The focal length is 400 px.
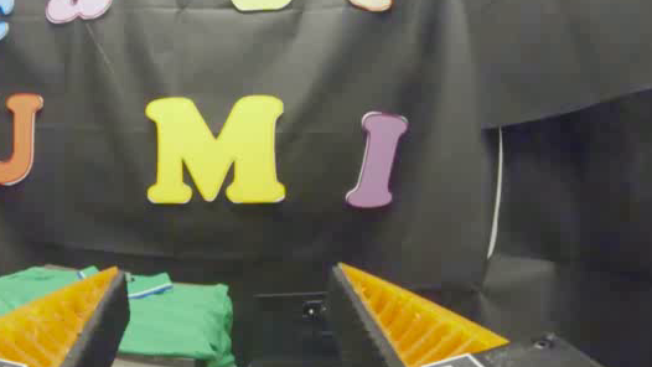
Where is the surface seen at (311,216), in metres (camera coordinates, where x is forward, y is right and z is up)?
(1.115, -0.037, -0.105)

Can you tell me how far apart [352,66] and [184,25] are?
0.49 metres

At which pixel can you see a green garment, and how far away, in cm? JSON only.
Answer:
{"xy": [174, 319], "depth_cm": 52.7}

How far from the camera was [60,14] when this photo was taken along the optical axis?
0.91 metres

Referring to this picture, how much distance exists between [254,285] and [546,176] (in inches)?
34.32

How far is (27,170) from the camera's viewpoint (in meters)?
0.96

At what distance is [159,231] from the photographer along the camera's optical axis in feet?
3.44

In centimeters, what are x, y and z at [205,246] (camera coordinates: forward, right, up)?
(107.5, -32.7, -20.9)

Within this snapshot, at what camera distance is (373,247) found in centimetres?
116.8

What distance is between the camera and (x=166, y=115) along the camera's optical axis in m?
1.00

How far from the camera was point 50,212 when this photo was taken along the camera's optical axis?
98.7 centimetres

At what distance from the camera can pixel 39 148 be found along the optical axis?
37.60 inches

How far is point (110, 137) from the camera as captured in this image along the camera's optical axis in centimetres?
99.2

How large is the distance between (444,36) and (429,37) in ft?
0.16

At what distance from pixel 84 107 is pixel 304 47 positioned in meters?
0.66
